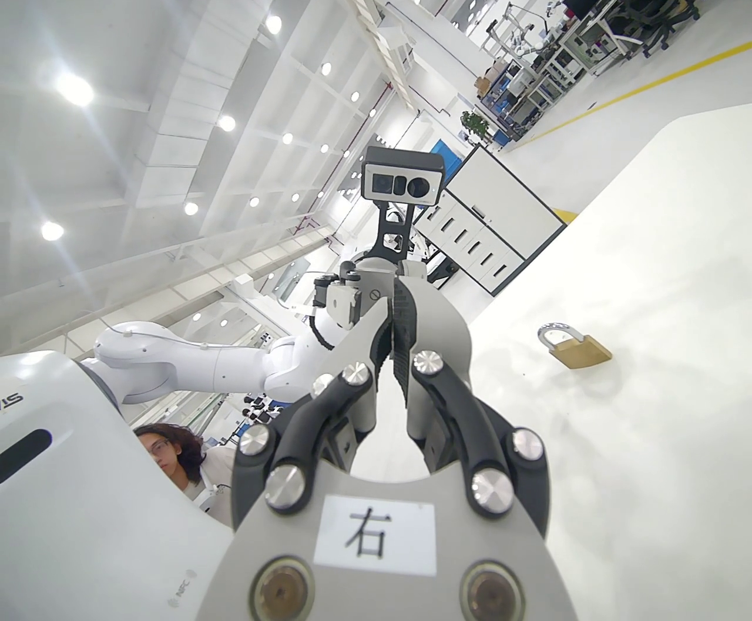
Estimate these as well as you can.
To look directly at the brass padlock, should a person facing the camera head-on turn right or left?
left
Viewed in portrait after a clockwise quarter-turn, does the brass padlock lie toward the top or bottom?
bottom
